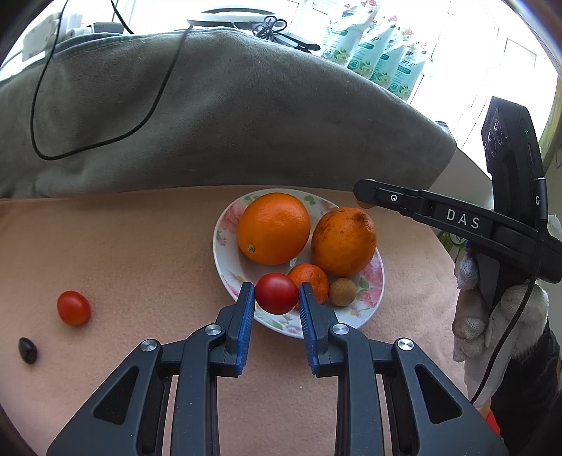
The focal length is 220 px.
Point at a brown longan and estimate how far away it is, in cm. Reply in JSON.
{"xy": [341, 292], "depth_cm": 17.9}
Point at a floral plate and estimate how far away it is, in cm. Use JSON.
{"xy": [224, 270], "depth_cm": 16.7}
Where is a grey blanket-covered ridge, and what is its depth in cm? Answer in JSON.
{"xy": [228, 116], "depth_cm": 17.8}
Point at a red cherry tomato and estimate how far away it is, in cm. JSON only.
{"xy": [276, 293], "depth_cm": 11.1}
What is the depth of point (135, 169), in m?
0.181
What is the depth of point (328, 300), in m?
0.191
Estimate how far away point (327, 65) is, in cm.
17.4
